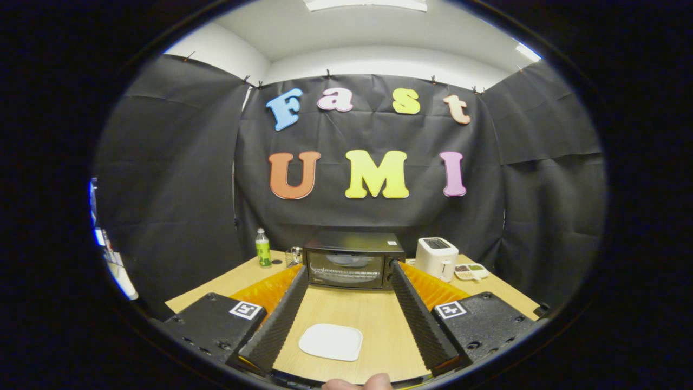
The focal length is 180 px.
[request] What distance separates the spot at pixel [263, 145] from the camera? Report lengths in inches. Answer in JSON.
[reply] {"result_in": 38.3}
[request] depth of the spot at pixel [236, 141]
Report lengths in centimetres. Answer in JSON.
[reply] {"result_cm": 91.5}
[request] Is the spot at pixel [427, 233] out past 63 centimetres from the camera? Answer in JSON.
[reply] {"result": true}
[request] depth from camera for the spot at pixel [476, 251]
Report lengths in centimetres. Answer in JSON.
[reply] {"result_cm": 91.1}
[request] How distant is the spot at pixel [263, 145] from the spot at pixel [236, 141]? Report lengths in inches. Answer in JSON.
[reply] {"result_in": 8.1}
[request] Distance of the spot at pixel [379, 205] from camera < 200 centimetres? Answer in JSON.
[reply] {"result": true}
